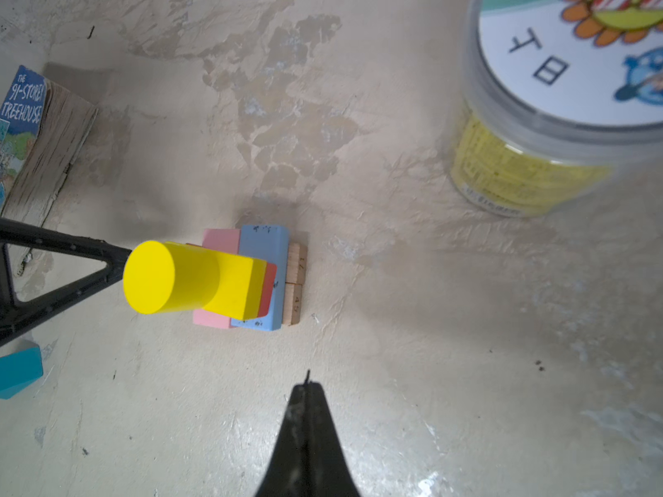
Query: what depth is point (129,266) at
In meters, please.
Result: 0.119 meters
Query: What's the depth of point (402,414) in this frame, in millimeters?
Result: 167 millimeters
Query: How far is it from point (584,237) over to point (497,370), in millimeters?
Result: 79 millimeters
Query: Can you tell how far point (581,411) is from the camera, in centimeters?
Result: 14.9 centimeters
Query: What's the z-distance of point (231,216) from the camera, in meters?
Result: 0.215 meters
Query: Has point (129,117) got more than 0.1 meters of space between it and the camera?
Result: yes
